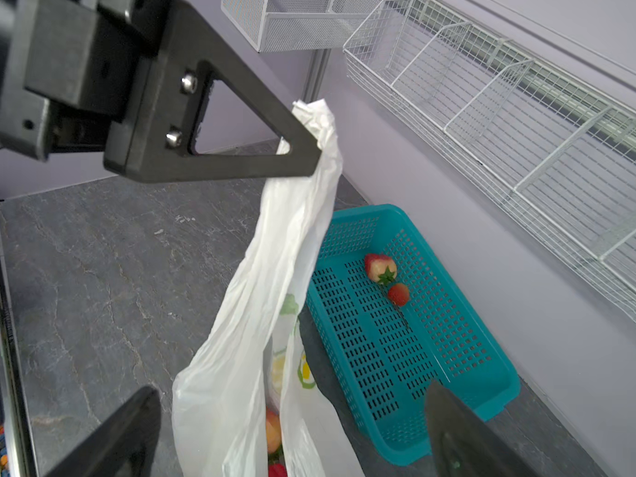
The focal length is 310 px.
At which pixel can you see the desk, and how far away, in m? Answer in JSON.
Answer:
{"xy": [112, 257], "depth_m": 0.514}

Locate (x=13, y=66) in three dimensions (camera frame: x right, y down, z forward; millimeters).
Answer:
(-89, -47, 81)

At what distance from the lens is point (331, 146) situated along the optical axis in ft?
0.46

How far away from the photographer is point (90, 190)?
1.884 ft

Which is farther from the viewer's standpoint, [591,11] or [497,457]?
[591,11]

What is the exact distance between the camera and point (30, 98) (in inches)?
3.32

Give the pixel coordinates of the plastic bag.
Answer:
(256, 344)

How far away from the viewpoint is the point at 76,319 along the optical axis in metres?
0.44

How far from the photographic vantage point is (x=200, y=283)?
1.760ft

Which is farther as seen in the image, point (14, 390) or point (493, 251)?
point (493, 251)

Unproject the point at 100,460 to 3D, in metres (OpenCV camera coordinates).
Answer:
(-0.046, 0.043, 0.063)

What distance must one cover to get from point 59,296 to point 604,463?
0.93 m

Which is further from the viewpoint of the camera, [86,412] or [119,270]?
[119,270]

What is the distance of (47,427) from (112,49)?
47.6 cm

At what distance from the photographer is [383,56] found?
0.65 m

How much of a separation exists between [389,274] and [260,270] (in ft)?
1.57

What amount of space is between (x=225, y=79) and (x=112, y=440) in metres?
0.12

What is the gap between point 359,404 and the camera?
400 mm

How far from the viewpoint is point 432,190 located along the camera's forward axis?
0.68 m
